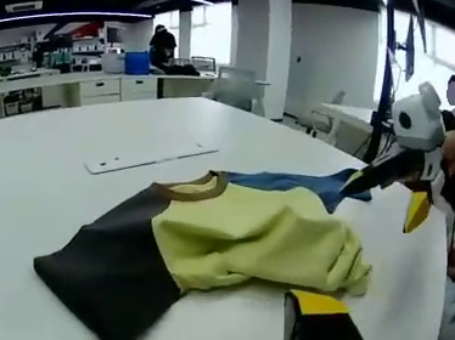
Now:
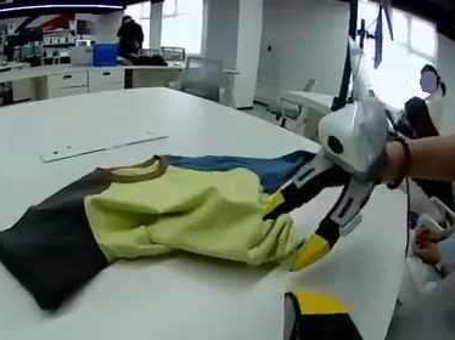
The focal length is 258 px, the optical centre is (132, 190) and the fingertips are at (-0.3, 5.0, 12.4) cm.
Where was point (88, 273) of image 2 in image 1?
[159, 307]
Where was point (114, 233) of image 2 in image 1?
[186, 261]
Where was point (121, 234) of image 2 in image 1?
[193, 262]
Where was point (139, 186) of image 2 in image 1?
[201, 205]
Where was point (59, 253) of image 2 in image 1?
[124, 283]
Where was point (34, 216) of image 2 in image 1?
[88, 238]
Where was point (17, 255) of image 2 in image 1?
[73, 284]
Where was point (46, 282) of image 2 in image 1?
[111, 318]
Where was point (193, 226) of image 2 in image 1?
[271, 252]
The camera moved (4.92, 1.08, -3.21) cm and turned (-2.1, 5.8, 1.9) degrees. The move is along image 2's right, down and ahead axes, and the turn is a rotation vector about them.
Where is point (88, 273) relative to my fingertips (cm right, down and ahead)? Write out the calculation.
In image 1: (159, 307)
Lens distortion: too large to triangulate
Depth by eye ≈ 23.4 cm
Right of the camera ≈ -4.2 cm
Down from the camera ≈ 8.0 cm
Offset = (right, down, depth) - fingertips = (-4.2, 8.0, 23.4) - (-0.3, 5.0, 12.4) = (-3.9, 3.0, 11.0) cm
Between the fingers? no
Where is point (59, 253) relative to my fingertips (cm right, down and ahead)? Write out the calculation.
In image 1: (124, 283)
Lens distortion: too large to triangulate
Depth by eye ≈ 24.9 cm
Right of the camera ≈ -7.4 cm
Down from the camera ≈ 6.4 cm
Offset = (right, down, depth) - fingertips = (-7.4, 6.4, 24.9) - (-0.3, 5.0, 12.4) = (-7.1, 1.4, 12.5) cm
Between the fingers? no
